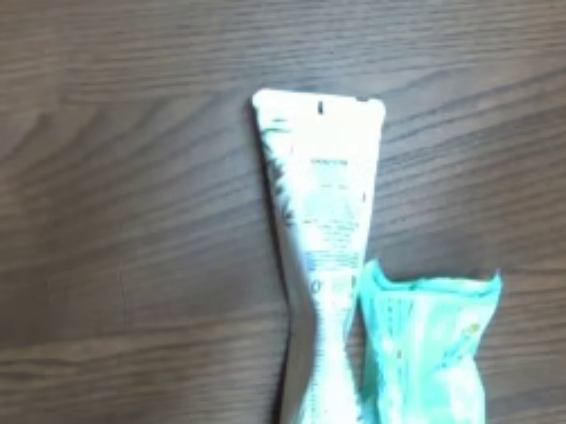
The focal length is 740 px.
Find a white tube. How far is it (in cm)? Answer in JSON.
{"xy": [316, 125], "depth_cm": 39.1}
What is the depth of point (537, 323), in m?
0.428
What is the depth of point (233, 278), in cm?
40.3
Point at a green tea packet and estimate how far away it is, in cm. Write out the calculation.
Position in the image: (427, 314)
Opposite edges: (367, 378), (482, 383)
Size in the image = √((482 - 367)² + (383 - 378)²) = 115 px
Actual size ≈ 6.4 cm
Distance = focal length · actual size / size in the image = 740 · 6.4 / 115 = 41.2 cm
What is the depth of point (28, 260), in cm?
38.7
